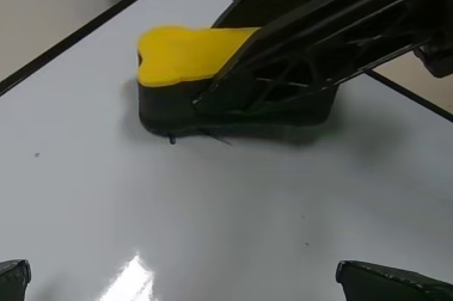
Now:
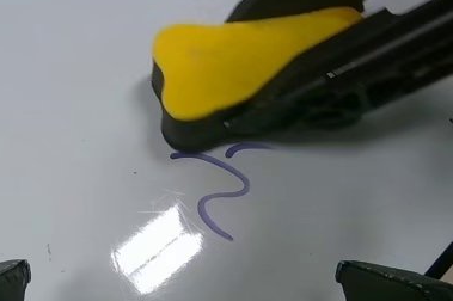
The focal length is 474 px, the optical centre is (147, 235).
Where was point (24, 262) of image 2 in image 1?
on the gripper
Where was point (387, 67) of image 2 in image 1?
moved
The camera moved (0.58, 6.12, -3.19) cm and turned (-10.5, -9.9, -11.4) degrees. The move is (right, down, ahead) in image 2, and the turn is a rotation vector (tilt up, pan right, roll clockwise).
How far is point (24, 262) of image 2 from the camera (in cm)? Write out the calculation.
Match in image 1: it moves with the camera, so can't triangulate
Depth: about 10.3 cm
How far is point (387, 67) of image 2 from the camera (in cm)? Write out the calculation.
Match in image 1: it moved, so can't triangulate
Depth: about 12.3 cm
